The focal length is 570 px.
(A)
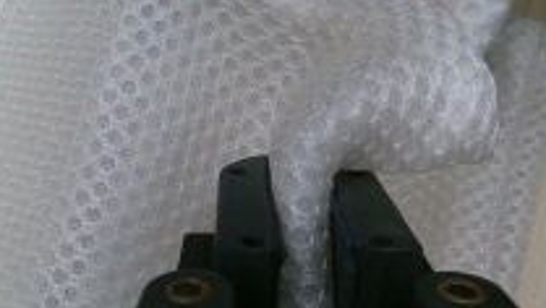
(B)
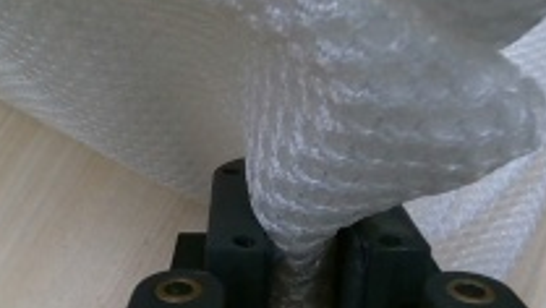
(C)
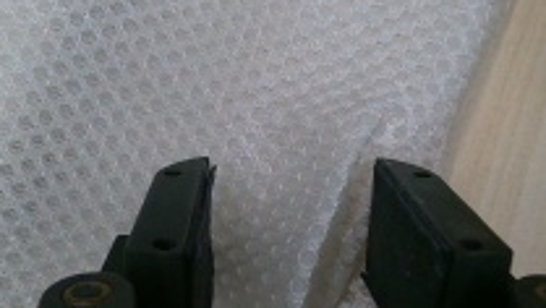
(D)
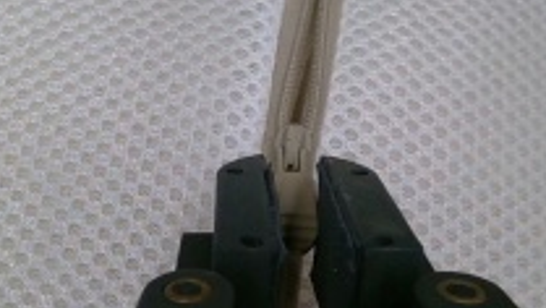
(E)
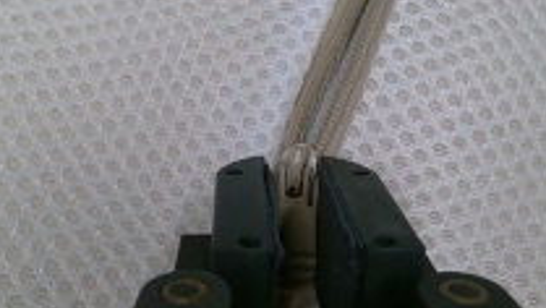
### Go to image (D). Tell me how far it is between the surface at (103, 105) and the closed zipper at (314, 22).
0.056 metres.

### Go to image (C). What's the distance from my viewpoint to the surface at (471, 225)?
0.077 metres.

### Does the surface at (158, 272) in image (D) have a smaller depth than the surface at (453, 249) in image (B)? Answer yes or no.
Yes.

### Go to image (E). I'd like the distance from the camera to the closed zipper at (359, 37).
0.131 metres.

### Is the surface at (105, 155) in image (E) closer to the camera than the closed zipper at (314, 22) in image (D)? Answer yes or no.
Yes.

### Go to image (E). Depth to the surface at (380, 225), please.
0.082 metres.

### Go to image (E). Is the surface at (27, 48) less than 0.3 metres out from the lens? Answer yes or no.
Yes.

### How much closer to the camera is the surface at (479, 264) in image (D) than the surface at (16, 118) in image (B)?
0.068 metres.

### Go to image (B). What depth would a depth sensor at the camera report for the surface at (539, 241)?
0.167 metres.

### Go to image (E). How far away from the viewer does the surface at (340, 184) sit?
0.096 metres.

